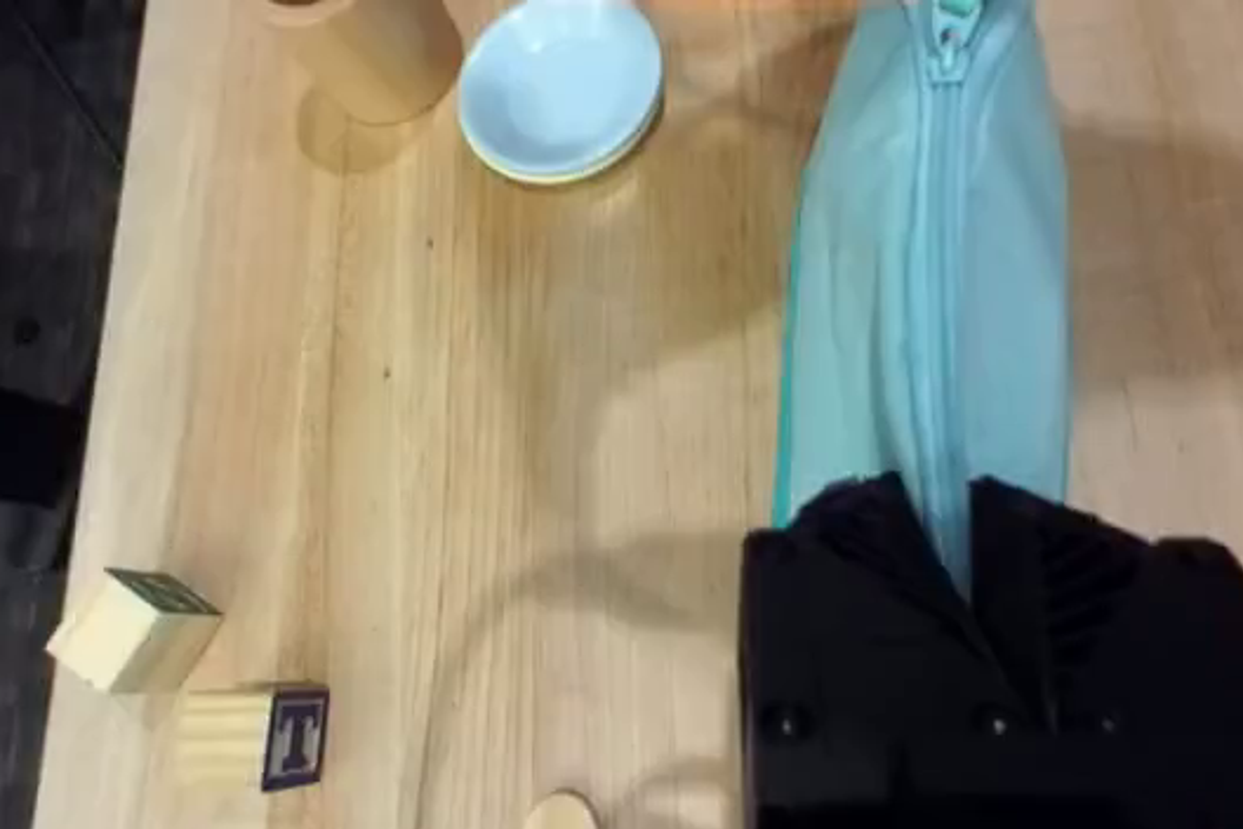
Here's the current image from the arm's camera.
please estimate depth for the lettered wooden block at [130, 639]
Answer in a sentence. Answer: The lettered wooden block at [130, 639] is at a depth of 27.1 centimeters.
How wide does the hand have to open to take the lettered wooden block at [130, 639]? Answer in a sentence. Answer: The lettered wooden block at [130, 639] has a width of 3.8 centimeters.
